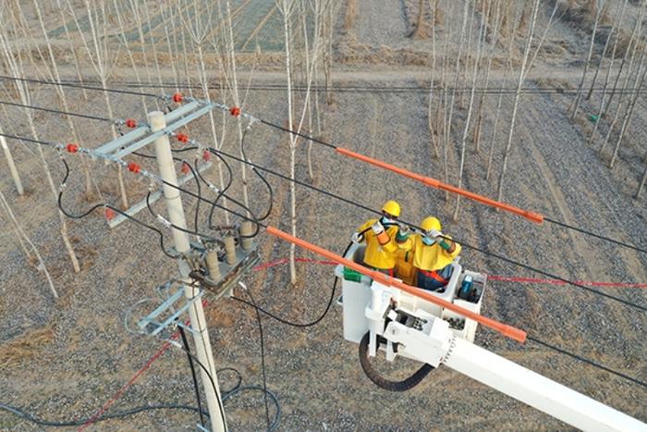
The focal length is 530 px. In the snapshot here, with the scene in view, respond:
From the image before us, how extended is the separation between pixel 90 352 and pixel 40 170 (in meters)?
9.25

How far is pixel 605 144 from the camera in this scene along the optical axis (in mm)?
19328

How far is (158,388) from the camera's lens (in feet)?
36.4

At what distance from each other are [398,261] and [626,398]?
6850 millimetres

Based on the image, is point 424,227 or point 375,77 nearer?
point 424,227

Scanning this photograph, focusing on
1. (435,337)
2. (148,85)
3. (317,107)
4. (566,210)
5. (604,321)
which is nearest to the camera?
(435,337)

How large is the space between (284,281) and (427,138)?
31.7ft

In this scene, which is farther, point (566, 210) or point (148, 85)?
point (148, 85)

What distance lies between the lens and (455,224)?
1580cm

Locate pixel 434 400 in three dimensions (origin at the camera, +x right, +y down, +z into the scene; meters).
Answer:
(2.27, 3.76, 10.84)

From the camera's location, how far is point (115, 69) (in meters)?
27.4

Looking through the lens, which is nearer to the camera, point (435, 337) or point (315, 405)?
point (435, 337)

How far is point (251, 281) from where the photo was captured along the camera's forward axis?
1388 cm

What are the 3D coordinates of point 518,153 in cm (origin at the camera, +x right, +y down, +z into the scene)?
(713, -230, 1945)

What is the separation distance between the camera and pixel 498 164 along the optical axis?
18906 mm

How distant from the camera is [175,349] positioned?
39.1 ft

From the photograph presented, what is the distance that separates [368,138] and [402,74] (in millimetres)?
7685

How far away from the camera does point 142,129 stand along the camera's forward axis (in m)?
5.83

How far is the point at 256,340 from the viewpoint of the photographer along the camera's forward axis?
40.3 feet

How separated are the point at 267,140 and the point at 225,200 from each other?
458 cm

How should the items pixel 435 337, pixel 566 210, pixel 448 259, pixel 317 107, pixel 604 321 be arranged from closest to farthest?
pixel 435 337, pixel 448 259, pixel 604 321, pixel 566 210, pixel 317 107

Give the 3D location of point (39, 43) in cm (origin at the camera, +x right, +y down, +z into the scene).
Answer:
(-1618, -984, 3023)

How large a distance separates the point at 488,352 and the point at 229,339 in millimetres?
7814
